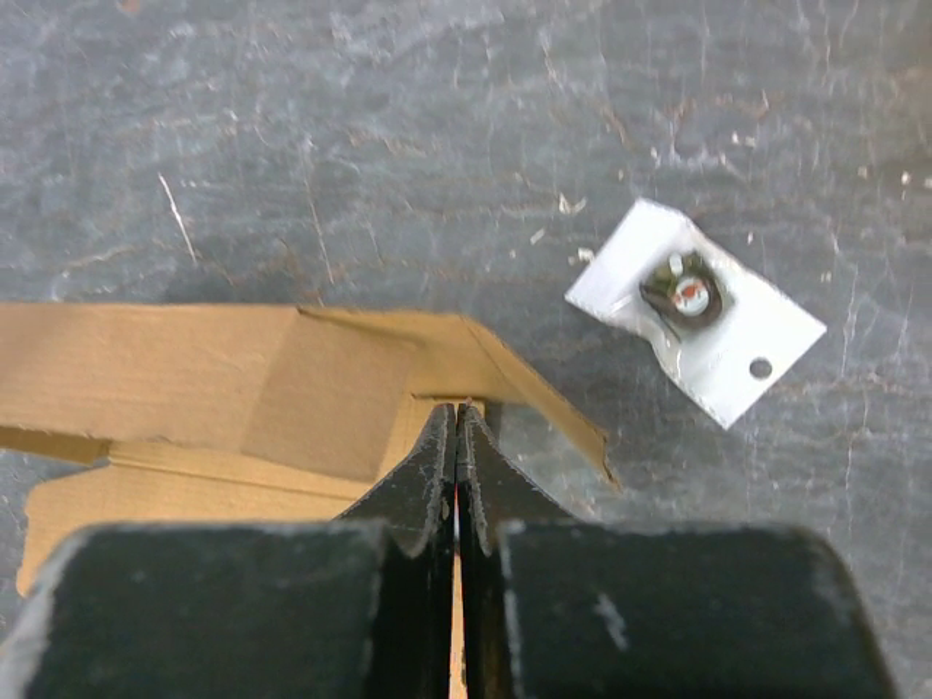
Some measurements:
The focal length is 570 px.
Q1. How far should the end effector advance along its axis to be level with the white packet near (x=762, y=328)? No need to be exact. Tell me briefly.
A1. Roughly 2 inches ahead of the tips.

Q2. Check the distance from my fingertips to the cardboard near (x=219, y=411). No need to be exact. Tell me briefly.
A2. 3 inches away.

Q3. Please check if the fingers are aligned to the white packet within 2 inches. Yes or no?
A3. no

